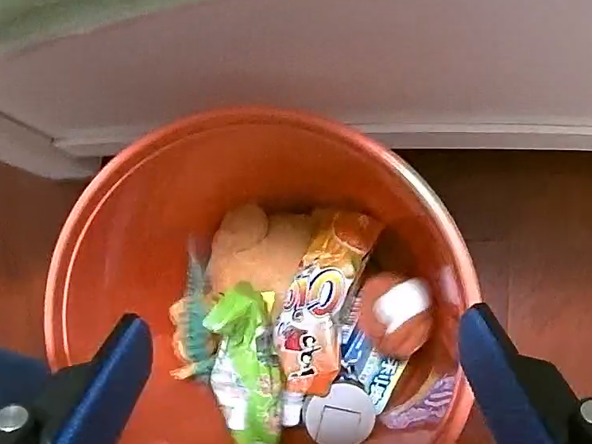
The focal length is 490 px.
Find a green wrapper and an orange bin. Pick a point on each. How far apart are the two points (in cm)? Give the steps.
Green wrapper: at (246, 373), depth: about 31.9 cm
Orange bin: at (111, 230), depth: about 27.9 cm
Gap in the image plane: about 12.7 cm
Depth gap = 31.9 - 27.9 = 4.0 cm
Distance = sqrt(gap in the image plane^2 + depth gap^2) = sqrt(12.7^2 + 4.0^2) = 13.3 cm
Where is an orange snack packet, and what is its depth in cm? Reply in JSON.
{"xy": [322, 310], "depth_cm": 32.3}
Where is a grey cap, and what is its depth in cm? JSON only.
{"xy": [339, 421], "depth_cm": 30.4}
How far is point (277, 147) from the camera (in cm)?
28.8
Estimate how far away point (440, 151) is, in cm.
48.6
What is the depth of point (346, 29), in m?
0.25
